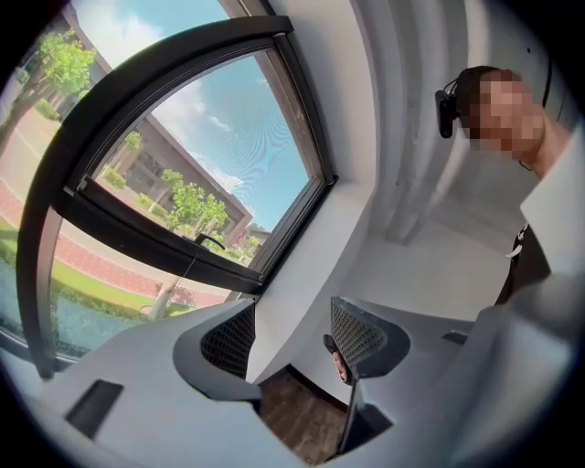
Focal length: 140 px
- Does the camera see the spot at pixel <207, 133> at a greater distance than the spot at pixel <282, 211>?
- no
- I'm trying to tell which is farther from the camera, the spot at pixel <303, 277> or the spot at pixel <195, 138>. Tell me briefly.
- That's the spot at pixel <303, 277>.
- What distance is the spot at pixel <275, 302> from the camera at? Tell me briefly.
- Around 641mm.
